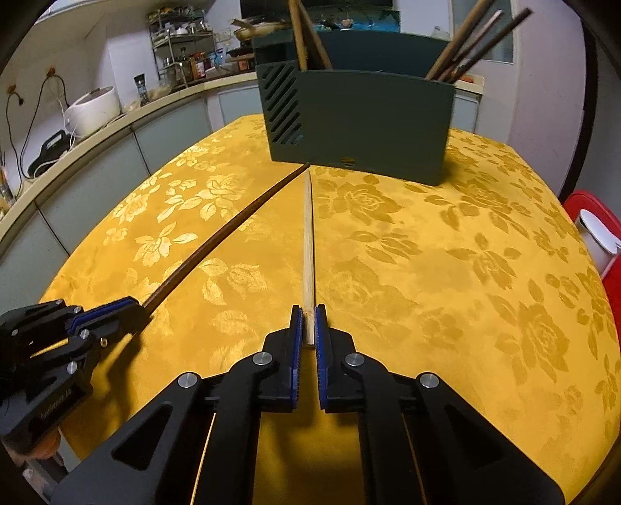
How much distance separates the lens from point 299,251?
6.80 inches

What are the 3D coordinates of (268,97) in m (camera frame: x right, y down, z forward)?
(-0.046, -0.178, 0.226)

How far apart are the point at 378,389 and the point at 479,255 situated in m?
0.151

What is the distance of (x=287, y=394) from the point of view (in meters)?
0.065

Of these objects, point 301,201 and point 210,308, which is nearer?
point 210,308

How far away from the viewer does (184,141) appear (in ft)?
2.805

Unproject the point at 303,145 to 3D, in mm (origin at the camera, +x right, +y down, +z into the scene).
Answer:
(-6, -127, 256)

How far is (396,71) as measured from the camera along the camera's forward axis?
184 millimetres

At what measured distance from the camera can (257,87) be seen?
0.810 meters

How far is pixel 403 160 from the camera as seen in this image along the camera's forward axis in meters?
0.222

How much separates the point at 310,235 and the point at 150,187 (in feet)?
0.907

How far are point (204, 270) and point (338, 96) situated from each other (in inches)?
7.91

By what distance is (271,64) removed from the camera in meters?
0.192

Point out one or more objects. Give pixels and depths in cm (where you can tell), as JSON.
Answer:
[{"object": "holder", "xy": [365, 116], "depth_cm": 20.3}, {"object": "light wooden chopstick", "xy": [308, 241], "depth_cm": 17.6}, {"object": "white lidded jug", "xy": [598, 232]}, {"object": "rice cooker", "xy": [92, 106]}]

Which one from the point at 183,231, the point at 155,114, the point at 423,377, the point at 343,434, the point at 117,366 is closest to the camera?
the point at 423,377

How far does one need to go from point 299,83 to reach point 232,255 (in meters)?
0.185

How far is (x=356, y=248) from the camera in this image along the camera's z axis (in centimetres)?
17.0

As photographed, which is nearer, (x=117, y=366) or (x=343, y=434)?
(x=343, y=434)
